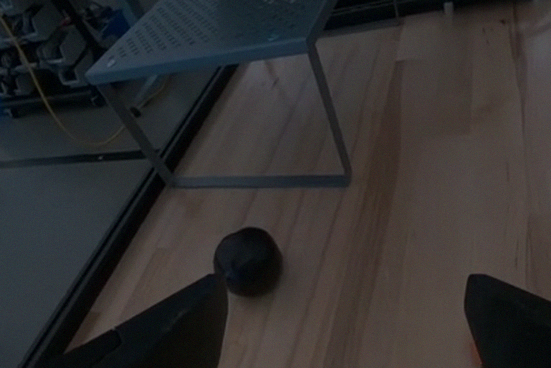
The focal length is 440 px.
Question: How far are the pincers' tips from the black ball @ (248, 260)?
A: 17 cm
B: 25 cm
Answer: B

